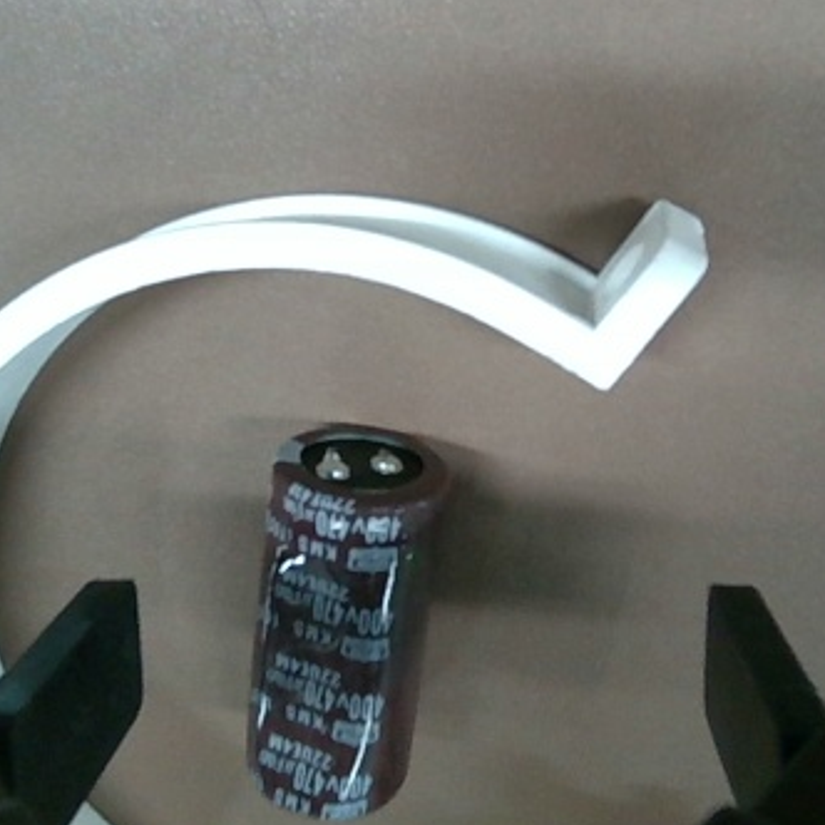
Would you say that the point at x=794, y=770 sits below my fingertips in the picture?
yes

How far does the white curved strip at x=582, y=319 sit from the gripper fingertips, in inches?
2.5

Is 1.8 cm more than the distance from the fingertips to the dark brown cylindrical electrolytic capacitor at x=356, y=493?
no

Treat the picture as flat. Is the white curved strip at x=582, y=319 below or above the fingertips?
above

